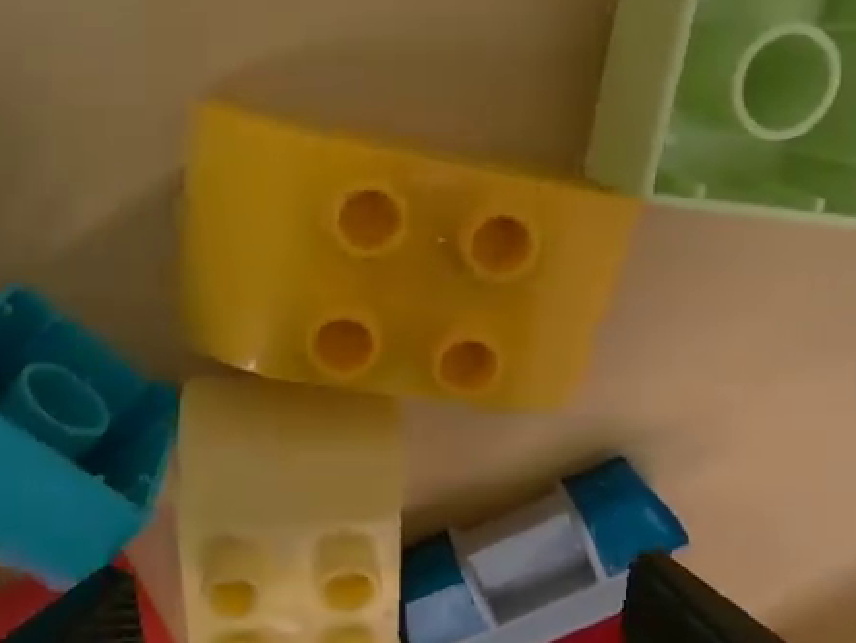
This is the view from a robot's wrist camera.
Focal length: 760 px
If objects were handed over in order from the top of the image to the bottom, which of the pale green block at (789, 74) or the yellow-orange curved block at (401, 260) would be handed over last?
the yellow-orange curved block
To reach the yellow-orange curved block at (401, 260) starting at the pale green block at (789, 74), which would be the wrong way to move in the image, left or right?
right
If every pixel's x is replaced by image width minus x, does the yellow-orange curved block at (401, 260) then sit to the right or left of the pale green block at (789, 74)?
right
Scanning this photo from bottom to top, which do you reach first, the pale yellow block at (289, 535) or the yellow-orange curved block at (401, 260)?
the pale yellow block
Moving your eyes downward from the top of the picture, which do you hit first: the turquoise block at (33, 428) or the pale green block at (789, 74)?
the pale green block
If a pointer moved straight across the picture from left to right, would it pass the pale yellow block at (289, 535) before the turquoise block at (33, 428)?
no
